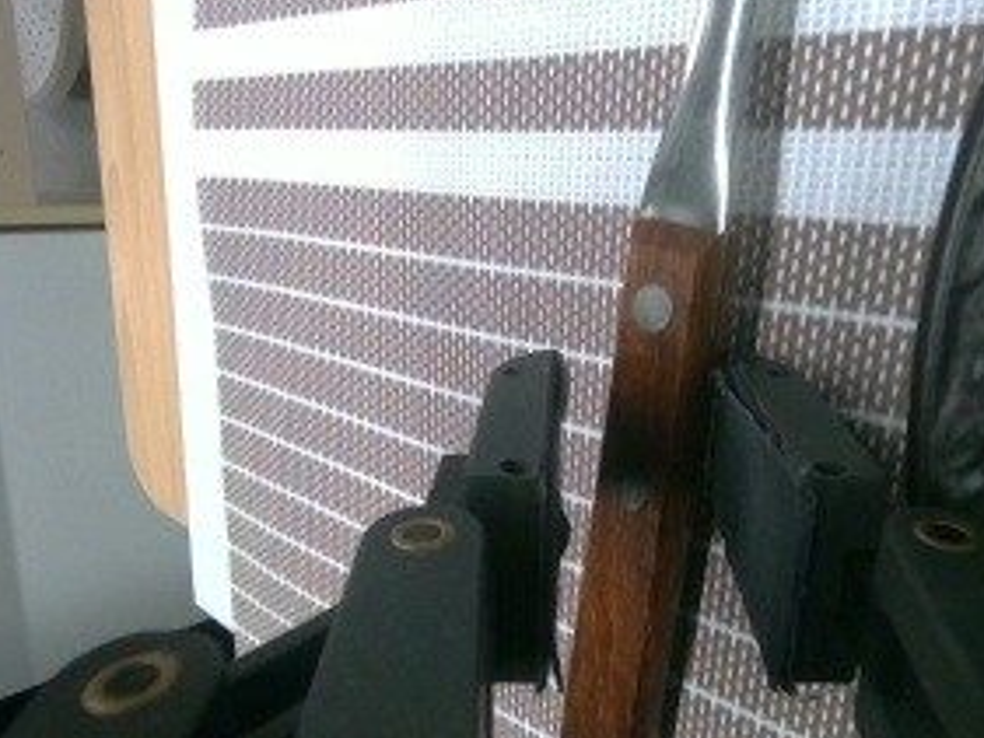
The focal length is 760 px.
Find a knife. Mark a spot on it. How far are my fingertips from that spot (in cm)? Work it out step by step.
Where the fingertips would meet: at (629, 425), depth ~ 11.4 cm
Knife: at (653, 452), depth ~ 9.1 cm
Ahead = object depth - fingertip depth = 9.1 - 11.4 = -2.3 cm
Right of the fingertips ~ 0.1 cm
Down from the fingertips ~ 0.2 cm
Total distance = sqrt(ahead**2 + right**2 + down**2) = sqrt((-2.3)**2 + 0.1**2 + 0.2**2) = 2.3 cm
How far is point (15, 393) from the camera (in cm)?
105.0
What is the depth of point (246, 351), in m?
0.192
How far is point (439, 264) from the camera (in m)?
0.144
